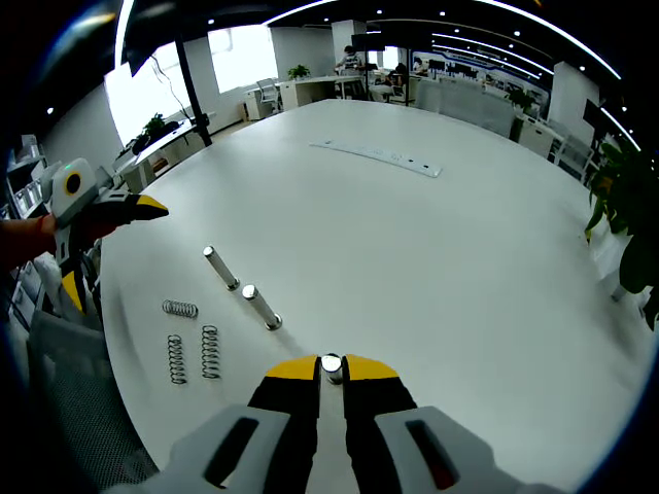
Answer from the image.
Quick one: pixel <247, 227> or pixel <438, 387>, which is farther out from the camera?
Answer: Pixel <247, 227>
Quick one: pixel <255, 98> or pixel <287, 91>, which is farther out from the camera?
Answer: Pixel <255, 98>
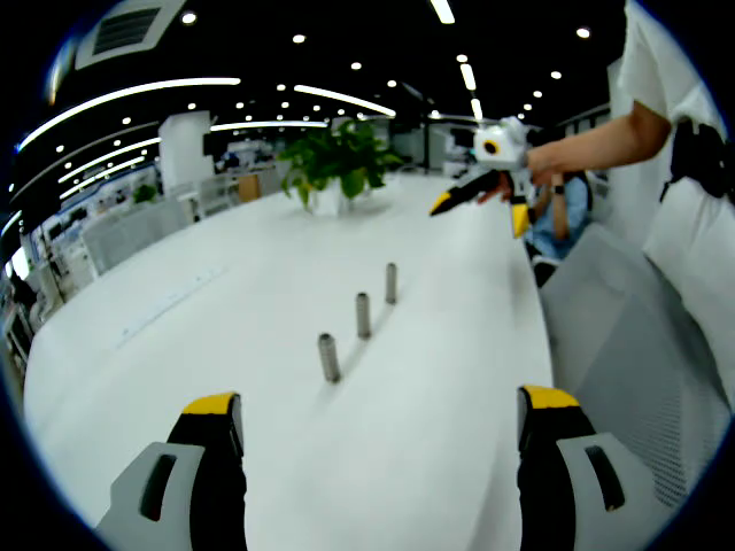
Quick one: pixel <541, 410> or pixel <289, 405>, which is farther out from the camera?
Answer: Pixel <289, 405>
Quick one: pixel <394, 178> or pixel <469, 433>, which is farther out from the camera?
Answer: Pixel <394, 178>
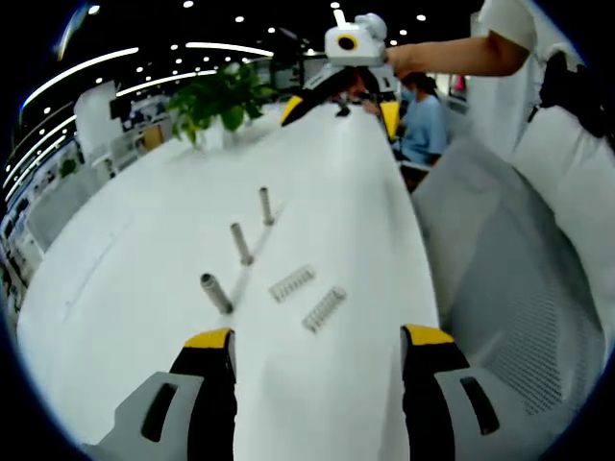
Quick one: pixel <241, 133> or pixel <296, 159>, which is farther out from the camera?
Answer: Pixel <241, 133>
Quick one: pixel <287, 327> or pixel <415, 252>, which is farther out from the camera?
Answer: Pixel <415, 252>
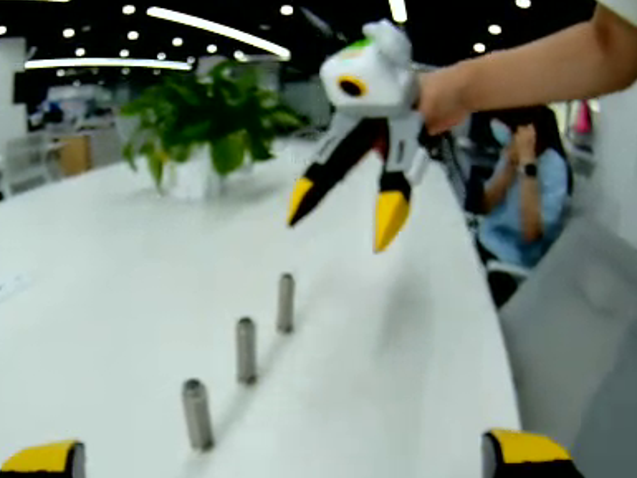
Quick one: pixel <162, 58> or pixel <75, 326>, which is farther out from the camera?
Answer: Pixel <162, 58>
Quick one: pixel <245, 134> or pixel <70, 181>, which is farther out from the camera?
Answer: Pixel <70, 181>
